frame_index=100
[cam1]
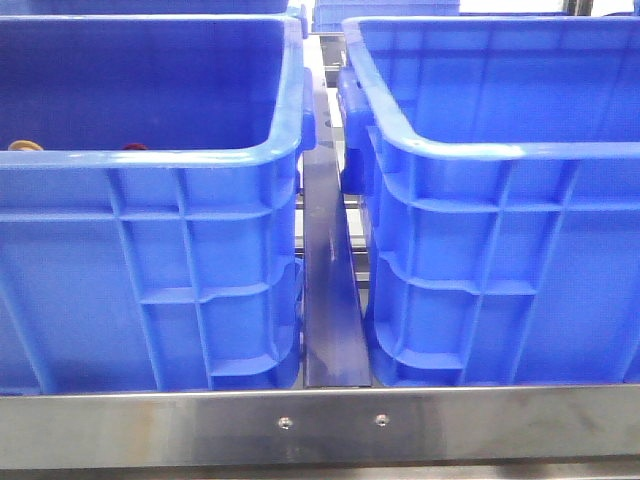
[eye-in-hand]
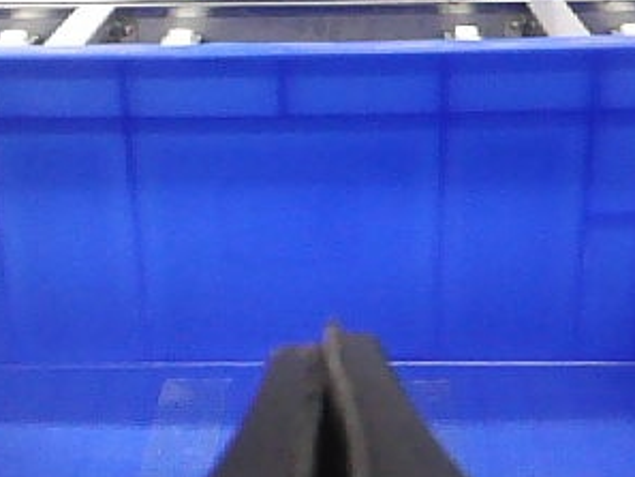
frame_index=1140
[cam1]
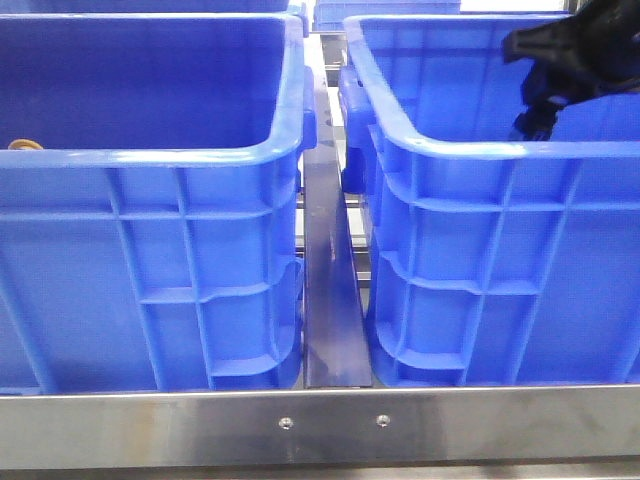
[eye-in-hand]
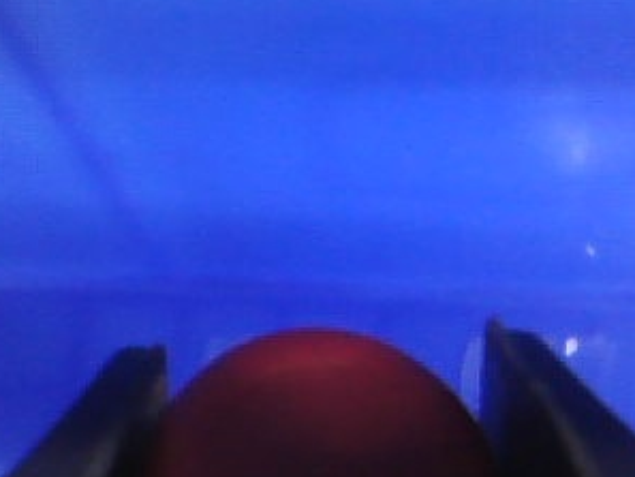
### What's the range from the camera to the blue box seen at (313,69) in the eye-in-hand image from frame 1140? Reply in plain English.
0.148 meters from the camera.

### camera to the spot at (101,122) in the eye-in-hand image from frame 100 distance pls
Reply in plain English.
0.460 meters, roughly.

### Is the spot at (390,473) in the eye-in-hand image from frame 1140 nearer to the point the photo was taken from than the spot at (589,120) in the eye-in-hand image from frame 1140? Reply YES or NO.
YES

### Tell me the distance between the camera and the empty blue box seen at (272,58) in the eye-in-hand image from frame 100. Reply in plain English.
Estimated at 0.446 meters.

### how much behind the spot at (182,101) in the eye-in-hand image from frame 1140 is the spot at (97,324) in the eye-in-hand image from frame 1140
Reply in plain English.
By about 0.080 meters.

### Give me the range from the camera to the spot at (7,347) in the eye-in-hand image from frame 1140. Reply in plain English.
About 0.238 meters from the camera.

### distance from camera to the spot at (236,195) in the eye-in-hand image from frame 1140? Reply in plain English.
That's 0.191 meters.

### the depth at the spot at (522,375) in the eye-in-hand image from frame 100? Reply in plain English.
The spot at (522,375) in the eye-in-hand image from frame 100 sits about 0.507 meters away.

